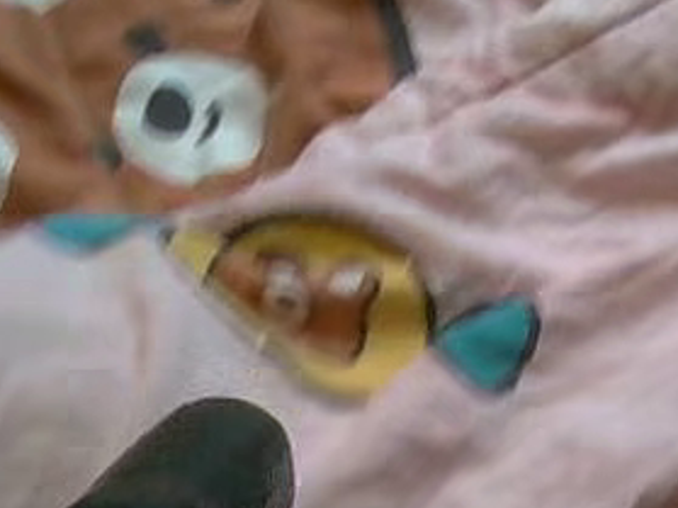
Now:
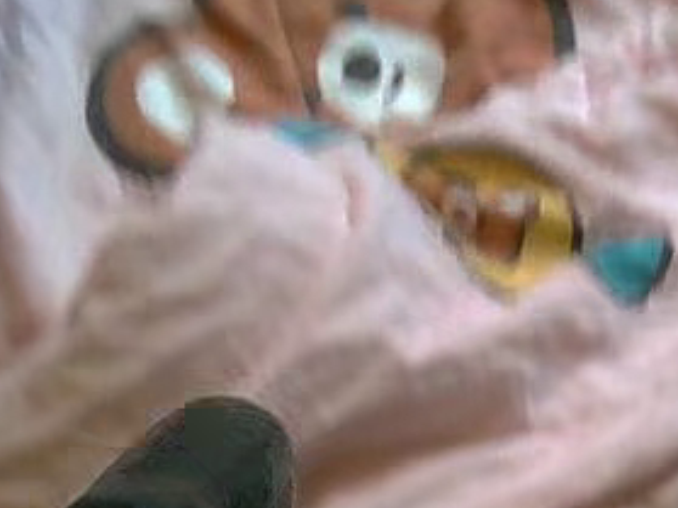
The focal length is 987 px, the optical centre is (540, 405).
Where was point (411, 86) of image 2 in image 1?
[229, 129]
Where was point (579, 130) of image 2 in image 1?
[418, 176]
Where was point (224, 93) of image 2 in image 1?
[4, 158]
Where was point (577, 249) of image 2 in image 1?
[430, 325]
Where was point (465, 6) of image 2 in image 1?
[279, 24]
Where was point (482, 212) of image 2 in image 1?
[313, 296]
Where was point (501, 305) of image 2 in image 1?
[342, 419]
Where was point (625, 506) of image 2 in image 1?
out of view
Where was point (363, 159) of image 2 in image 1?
[154, 258]
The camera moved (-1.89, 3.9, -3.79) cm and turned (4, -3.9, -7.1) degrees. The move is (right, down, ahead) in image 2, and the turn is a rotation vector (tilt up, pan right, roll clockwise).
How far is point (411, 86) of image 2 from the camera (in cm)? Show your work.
Match in image 1: (229, 129)
Lens distortion: small
With the camera's turn undone = (229, 129) rotated by (-4, 3.9, 7.1) degrees = (337, 175)
Shift in y = 175 - 86 = 89 px
Pixels from centre = 175 - 405 = -230 px
Depth = (focal length * move down - pixels from centre * move ahead) / shift = (987 * 3.9 - (-230) * (-3.79)) / 89 = (3849.3 - 871.7) / 89 = 2977.6 / 89 = 33.5 cm
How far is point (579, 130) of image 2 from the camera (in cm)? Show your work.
Match in image 1: (418, 176)
Lens distortion: small
With the camera's turn undone = (418, 176) rotated by (-4, 3.9, 7.1) degrees = (511, 240)
Shift in y = 240 - 130 = 110 px
Pixels from centre = 240 - 405 = -165 px
Depth = (focal length * move down - pixels from centre * move ahead) / shift = (987 * 3.9 - (-165) * (-3.79)) / 110 = (3849.3 - 625.35) / 110 = 3223.95 / 110 = 29.3 cm
